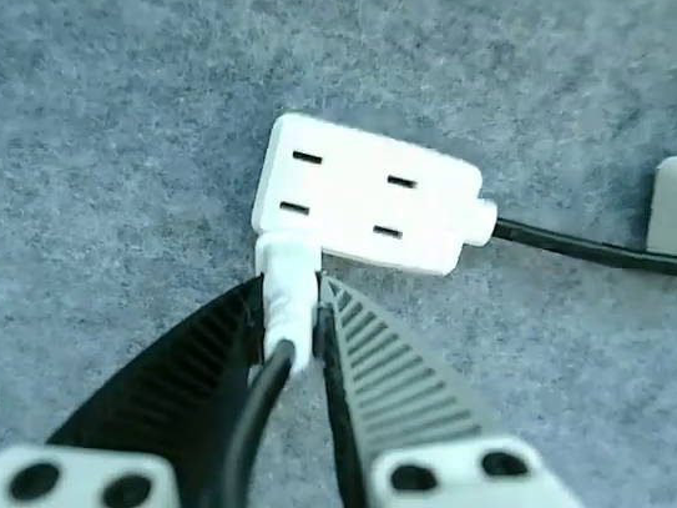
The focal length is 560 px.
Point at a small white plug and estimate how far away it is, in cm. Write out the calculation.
Position in the image: (288, 283)
Edges: (263, 303), (317, 303)
Apparent size = 317 - 263 = 54 px
Real size ≈ 1.2 cm
Distance from the camera = focal length · real size / apparent size = 560 · 1.2 / 54 = 12.4 cm
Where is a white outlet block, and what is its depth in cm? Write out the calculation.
Position in the image: (372, 199)
Edges: (262, 169), (491, 231)
Apparent size = √((491 - 262)² + (231 - 169)²) = 237 px
Real size ≈ 6.0 cm
Distance from the camera = focal length · real size / apparent size = 560 · 6.0 / 237 = 14.2 cm
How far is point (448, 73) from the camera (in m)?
0.137
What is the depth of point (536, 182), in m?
0.147
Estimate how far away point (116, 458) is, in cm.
7.7
